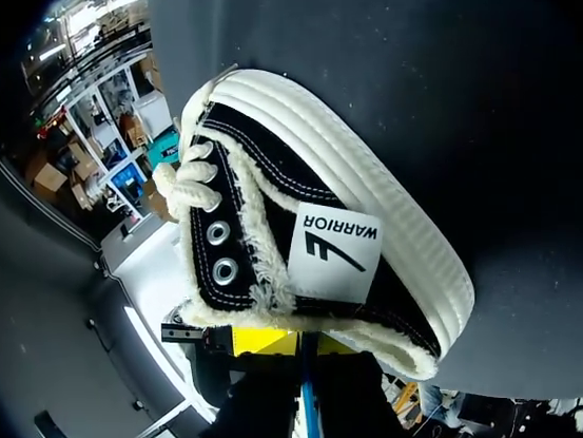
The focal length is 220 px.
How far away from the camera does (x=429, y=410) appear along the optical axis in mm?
972

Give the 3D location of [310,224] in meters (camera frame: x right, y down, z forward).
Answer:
(0.007, 0.002, 0.085)

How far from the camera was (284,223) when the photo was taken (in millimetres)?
90

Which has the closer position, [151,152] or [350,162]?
[350,162]

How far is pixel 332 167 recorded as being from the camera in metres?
0.093

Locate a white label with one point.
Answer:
(334,252)

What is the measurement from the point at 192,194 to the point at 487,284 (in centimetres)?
15.6

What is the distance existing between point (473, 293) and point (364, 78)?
4.55 inches

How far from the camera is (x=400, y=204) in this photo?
0.088 metres

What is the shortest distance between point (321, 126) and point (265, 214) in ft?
0.166

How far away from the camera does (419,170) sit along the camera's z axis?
0.281 ft

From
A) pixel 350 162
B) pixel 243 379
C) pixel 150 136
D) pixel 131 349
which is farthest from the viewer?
pixel 131 349

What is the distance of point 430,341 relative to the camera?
0.072 meters

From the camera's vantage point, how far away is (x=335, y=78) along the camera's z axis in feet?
0.297

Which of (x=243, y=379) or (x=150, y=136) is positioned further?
(x=150, y=136)

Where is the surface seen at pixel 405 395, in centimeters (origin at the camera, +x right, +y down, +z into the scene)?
(138.8, 211.0, 179.4)

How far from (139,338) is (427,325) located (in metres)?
3.389

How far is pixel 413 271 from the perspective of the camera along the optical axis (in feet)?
0.258

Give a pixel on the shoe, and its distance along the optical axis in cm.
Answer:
(256, 188), 9.9 cm
